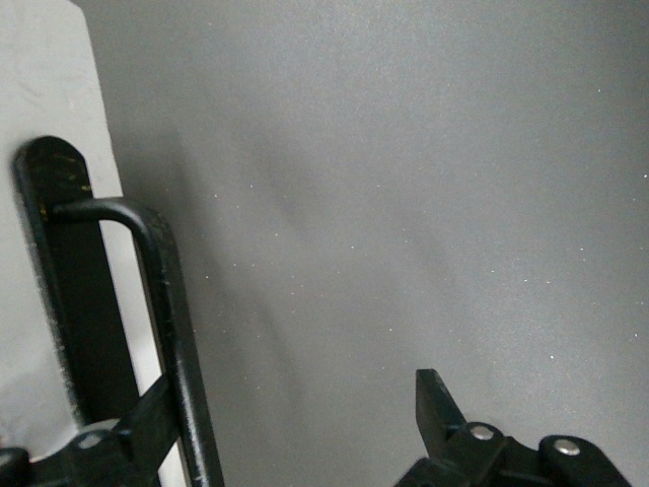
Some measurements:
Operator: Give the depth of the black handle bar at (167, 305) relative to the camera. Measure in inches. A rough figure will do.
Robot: 5 in
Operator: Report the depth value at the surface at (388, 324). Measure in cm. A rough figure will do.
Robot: 29 cm
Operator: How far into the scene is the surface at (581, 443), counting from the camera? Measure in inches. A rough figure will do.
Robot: 4 in
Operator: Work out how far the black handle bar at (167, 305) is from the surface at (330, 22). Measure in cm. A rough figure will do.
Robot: 21 cm
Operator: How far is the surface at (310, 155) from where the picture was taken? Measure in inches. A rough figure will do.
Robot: 11 in
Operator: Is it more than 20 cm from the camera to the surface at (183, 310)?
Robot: No
